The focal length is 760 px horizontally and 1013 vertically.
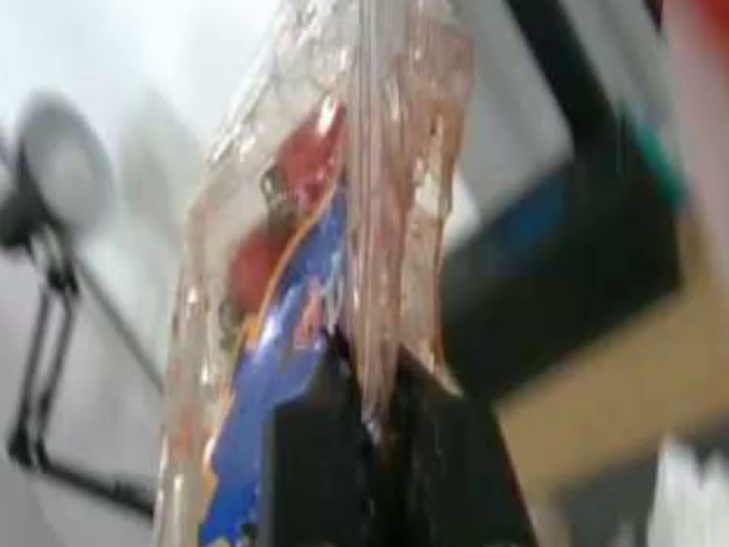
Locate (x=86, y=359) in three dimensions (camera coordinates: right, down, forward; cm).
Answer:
(-43.0, 9.9, 113.3)

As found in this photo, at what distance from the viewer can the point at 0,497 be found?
129.0 centimetres

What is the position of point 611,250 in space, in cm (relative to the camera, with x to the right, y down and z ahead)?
(19.7, -1.2, 63.6)

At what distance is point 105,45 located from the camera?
943mm

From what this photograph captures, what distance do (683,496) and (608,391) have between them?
171 mm

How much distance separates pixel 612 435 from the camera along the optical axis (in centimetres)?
57.2

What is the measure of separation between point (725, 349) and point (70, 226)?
2.179 feet

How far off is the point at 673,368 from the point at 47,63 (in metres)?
0.808

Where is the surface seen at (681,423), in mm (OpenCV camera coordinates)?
(214, 77, 528)

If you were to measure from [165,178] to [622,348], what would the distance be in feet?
1.968

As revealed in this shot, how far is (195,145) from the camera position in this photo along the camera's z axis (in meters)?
0.941

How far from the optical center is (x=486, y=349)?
69.6 cm

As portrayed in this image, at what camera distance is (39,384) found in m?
0.955

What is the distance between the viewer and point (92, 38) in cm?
94.2

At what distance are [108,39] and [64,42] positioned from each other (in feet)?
0.244

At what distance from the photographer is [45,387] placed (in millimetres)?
948

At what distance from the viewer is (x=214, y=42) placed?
2.870ft
